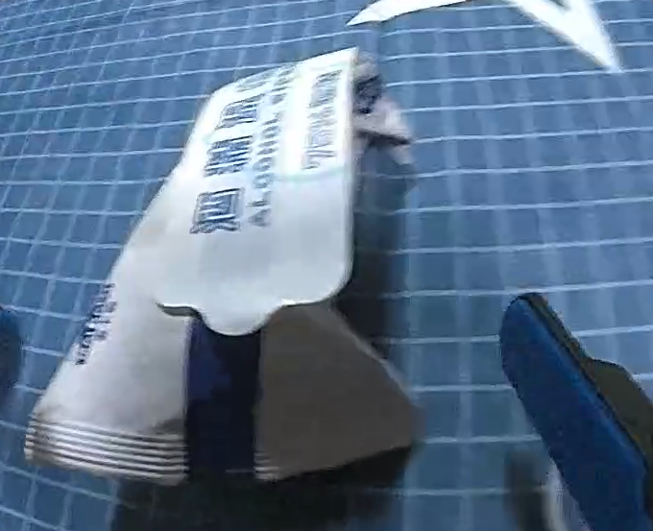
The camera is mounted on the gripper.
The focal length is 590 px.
whats closer to the camera the blue checked tablecloth at (x=545, y=185) or the white wrapper at (x=229, y=281)
=> the white wrapper
What distance separates the spot at (x=243, y=137) from the camera?
=> 13.5 centimetres
How long would a straight line from the blue checked tablecloth at (x=545, y=185) to the spot at (x=626, y=195) be?
=> 2.5 centimetres
Between the spot at (x=101, y=513) and the white wrapper at (x=229, y=281), what's the distance?
=> 8.0 centimetres
how far away is the spot at (x=202, y=349) from the camera in this shot
=> 11.5 centimetres
Given the spot at (x=380, y=148) and the spot at (x=101, y=513), return the one farther from the camera.
=> the spot at (x=380, y=148)
Camera distance of the spot at (x=157, y=377)?
=> 11.5 centimetres
The spot at (x=295, y=88) is how far from the camera?
=> 13.9 centimetres
